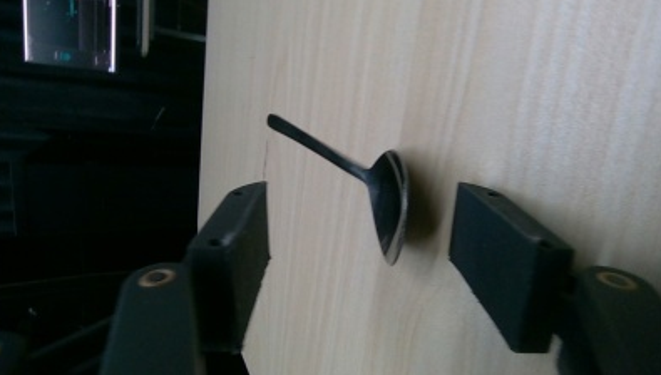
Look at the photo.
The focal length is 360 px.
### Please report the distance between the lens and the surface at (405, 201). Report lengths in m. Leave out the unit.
0.114

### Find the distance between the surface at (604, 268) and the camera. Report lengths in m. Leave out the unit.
0.067

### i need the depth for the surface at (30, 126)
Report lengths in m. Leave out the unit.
1.815

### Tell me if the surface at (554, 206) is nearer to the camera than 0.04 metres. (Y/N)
N

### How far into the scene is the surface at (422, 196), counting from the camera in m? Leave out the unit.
0.126

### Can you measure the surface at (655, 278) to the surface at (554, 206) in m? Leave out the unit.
0.023

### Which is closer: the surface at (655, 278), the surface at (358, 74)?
surface at (655, 278)

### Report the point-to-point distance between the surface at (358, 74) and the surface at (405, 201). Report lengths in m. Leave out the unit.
0.074

